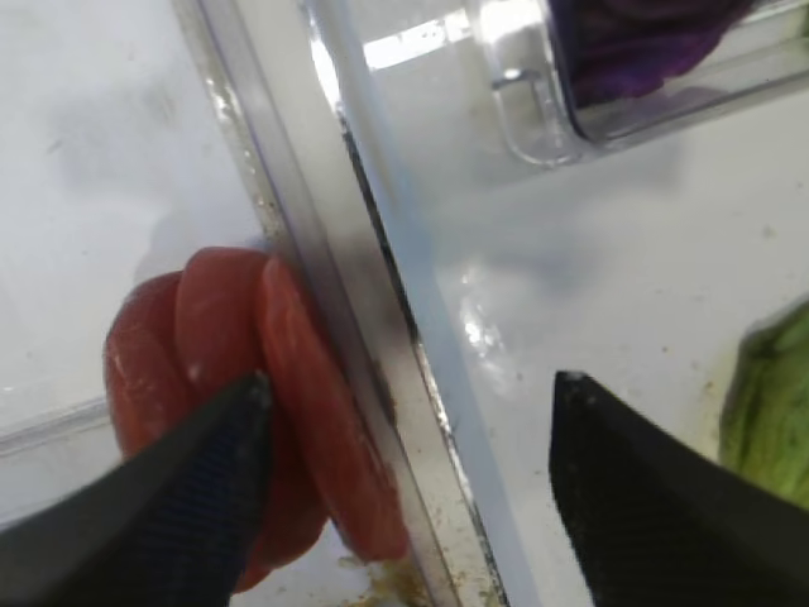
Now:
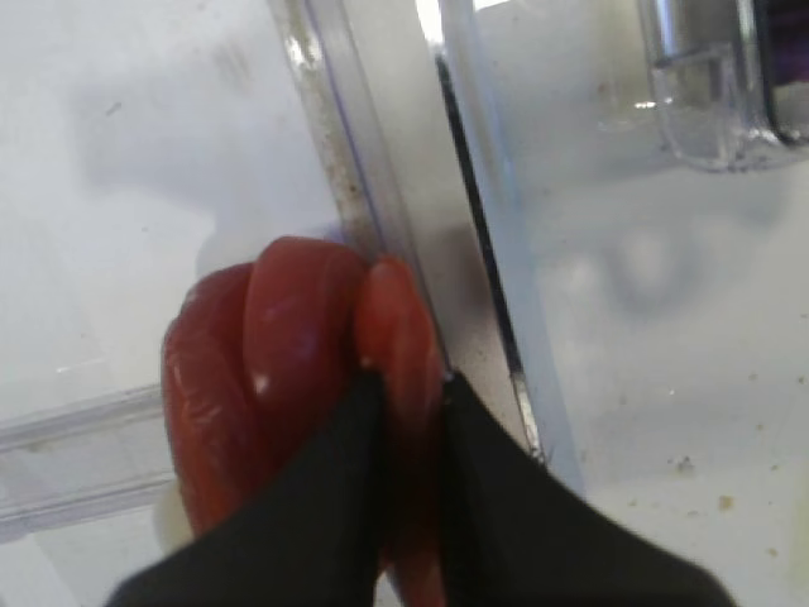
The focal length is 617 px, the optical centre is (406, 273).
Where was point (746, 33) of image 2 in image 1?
[549, 64]
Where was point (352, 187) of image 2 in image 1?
[270, 204]
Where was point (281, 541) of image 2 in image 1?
on the gripper
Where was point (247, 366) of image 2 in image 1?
[178, 352]
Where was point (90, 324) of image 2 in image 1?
[36, 343]
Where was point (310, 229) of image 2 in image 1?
[236, 243]
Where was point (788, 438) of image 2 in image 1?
[657, 399]
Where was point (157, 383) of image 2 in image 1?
[101, 394]
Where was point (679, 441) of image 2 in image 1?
hidden
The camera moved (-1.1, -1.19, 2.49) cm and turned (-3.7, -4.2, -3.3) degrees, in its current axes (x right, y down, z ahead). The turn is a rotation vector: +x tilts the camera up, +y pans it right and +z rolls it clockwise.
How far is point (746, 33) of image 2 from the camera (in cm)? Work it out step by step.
In image 1: (549, 64)
Lens distortion: small
Without the rotation = (549, 64) rotated by (3.7, 4.2, 3.3) degrees = (615, 24)
Disparity in x = 615 - 746 = -131 px
Pixels from centre = 615 - 406 = 209 px
Depth = (focal length * move right - pixels from centre * move ahead) / disparity = (617 * (-1.1) - 209 * 2.49) / (-131) = (-678.7 - 520.41) / (-131) = -1199.11 / (-131) = 9.2 cm
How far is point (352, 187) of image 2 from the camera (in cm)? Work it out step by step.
In image 1: (270, 204)
Lens distortion: small
Without the rotation = (270, 204) rotated by (3.7, 4.2, 3.3) degrees = (321, 158)
Disparity in x = 321 - 352 = -31 px
Pixels from centre = 321 - 406 = -85 px
Depth = (focal length * move right - pixels from centre * move ahead) / disparity = (617 * (-1.1) - (-85) * 2.49) / (-31) = (-678.7 - (-211.65)) / (-31) = -467.05 / (-31) = 15.1 cm
